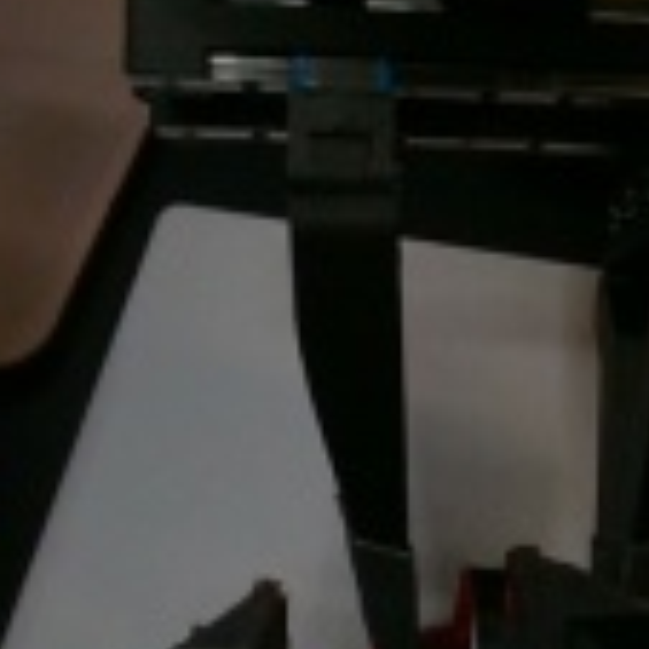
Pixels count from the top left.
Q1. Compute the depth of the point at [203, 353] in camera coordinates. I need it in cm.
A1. 28.4 cm.

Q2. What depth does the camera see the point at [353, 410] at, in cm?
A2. 16.1 cm.

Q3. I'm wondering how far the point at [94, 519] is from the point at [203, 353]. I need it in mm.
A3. 54 mm.

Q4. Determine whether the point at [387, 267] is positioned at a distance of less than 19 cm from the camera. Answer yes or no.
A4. Yes.

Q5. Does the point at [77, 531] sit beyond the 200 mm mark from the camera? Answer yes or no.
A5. Yes.

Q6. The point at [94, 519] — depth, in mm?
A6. 253 mm.

